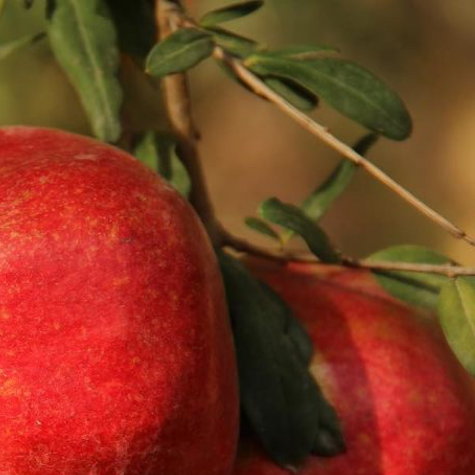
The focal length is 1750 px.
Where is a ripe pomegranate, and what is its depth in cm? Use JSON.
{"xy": [18, 365], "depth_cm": 30.4}
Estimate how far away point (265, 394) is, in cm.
34.4
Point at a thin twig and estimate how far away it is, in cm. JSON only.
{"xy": [346, 150], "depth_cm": 33.4}
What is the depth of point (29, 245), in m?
0.309
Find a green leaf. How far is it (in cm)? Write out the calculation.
Position in the image: (271, 369)
Edges: (238, 261), (298, 464)
Size in the image = √((298 − 238)² + (464 − 261)²) = 212 px
Real size ≈ 4.2 cm
Depth = focal length × real size ÷ size in the image = 1750 × 4.2 ÷ 212 = 34.7 cm
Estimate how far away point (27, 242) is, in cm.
31.0
